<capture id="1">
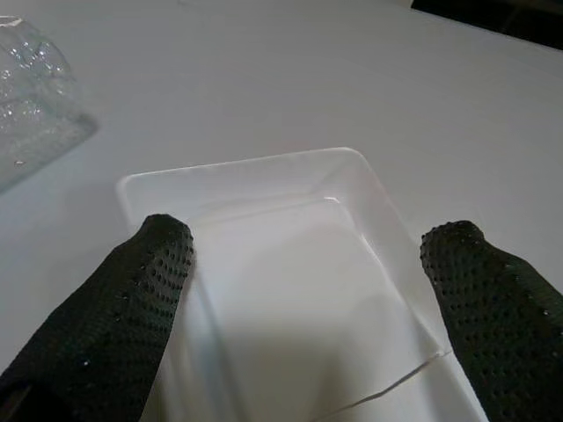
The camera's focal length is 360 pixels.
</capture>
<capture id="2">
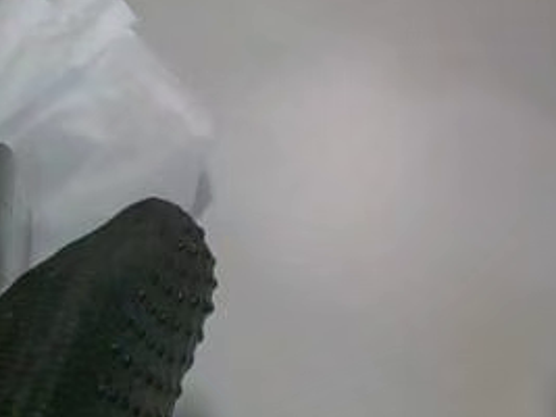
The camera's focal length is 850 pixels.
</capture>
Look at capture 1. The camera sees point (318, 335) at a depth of 121 mm.
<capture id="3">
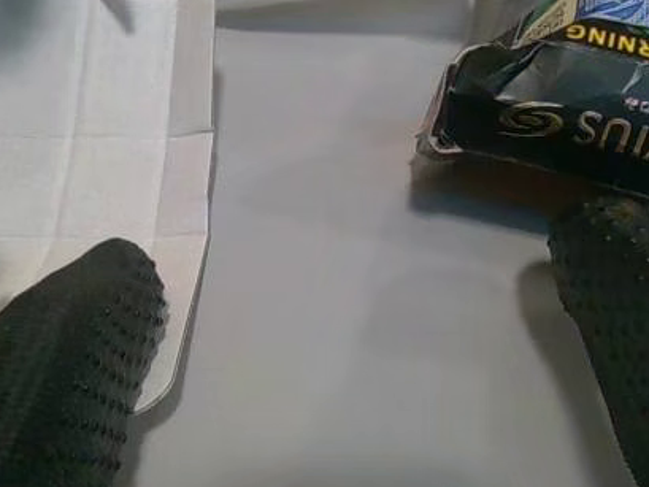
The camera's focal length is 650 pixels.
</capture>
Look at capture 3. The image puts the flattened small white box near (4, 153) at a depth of 123 mm.
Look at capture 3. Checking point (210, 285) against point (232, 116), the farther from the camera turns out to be point (232, 116).
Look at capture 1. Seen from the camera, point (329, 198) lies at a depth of 176 mm.
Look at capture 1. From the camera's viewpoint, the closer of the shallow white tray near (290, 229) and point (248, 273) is point (248, 273).
